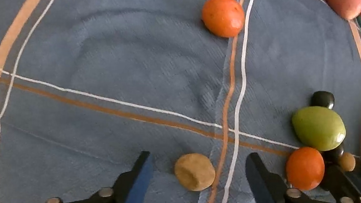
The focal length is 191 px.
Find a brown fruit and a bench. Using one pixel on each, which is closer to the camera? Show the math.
Brown fruit: pixel (194, 171), depth ≈ 11.4 cm
Bench: pixel (120, 60), depth ≈ 13.5 cm
Depths: 11.4 < 13.5
Closer to the camera: brown fruit
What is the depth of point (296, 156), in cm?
13.5
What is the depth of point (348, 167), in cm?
14.4
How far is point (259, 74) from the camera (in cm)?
16.0
